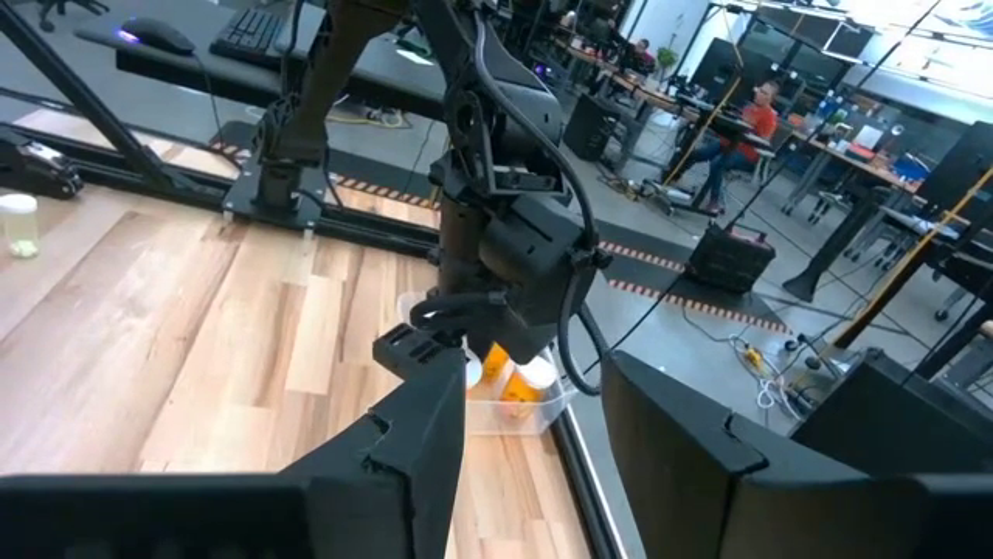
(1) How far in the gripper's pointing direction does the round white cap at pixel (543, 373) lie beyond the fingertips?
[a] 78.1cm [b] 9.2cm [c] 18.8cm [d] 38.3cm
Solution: d
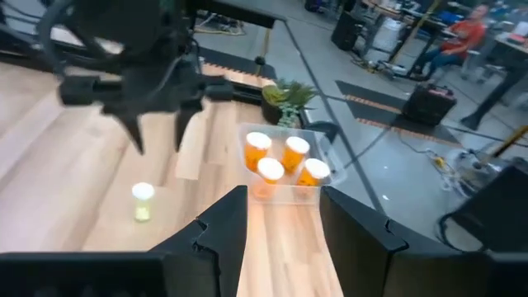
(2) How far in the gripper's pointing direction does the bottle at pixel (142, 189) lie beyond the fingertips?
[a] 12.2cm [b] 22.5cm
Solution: b
